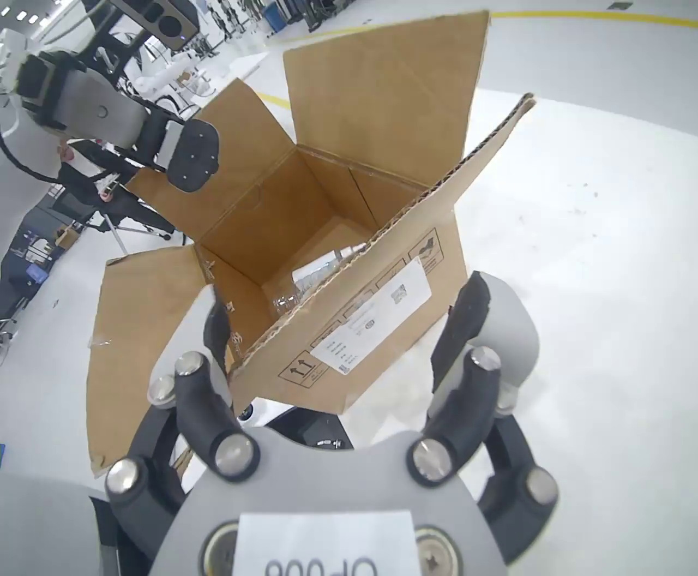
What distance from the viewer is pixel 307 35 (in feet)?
13.264

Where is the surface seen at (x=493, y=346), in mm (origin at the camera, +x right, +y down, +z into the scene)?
(47, 19, 77)

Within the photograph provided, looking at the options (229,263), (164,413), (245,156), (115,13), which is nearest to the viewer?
(164,413)

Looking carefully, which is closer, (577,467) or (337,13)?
(577,467)

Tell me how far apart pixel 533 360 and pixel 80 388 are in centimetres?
278.6

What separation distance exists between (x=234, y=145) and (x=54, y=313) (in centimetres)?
410.3

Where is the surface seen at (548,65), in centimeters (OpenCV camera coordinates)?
(118.7, -120.2, 128.4)

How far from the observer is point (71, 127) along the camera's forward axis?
0.592 ft

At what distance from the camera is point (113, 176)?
6.468 feet

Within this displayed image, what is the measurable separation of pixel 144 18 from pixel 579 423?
0.509m

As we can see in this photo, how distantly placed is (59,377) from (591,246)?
333.5cm

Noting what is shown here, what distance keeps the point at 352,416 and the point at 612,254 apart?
1.172 feet

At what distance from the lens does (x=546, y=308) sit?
27.8 cm

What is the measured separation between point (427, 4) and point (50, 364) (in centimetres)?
519.1

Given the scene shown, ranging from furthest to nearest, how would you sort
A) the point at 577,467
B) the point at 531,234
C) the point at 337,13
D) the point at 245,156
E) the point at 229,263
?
the point at 337,13 > the point at 229,263 > the point at 245,156 > the point at 531,234 > the point at 577,467

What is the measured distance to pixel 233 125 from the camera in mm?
347

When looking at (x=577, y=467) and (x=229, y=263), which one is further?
(x=229, y=263)

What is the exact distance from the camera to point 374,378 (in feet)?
1.045

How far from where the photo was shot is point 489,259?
13.20 inches

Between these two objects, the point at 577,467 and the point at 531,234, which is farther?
the point at 531,234

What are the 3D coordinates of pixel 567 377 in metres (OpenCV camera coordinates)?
(0.230, 0.094, 0.241)

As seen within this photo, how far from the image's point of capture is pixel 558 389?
0.241 metres

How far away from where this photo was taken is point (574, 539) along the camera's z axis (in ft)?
0.604
